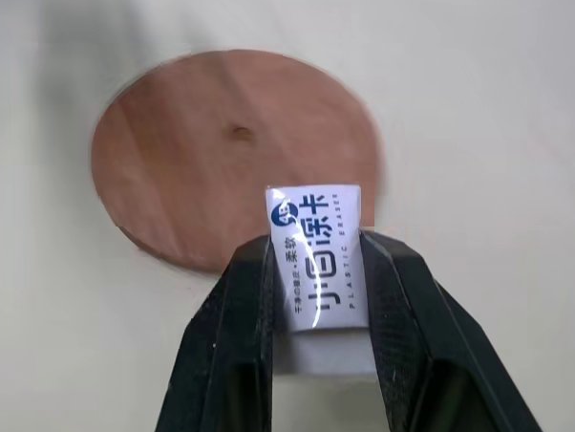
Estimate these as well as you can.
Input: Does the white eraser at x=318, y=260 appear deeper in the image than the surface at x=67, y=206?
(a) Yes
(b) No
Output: b
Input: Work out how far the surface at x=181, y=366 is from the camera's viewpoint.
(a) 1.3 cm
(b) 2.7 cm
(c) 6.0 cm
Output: c
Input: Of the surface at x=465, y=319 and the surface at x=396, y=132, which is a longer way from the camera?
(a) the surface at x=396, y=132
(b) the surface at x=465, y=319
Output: a
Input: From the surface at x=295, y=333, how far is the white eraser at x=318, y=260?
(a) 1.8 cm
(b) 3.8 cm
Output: a
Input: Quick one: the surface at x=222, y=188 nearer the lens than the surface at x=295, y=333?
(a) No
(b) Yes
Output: a
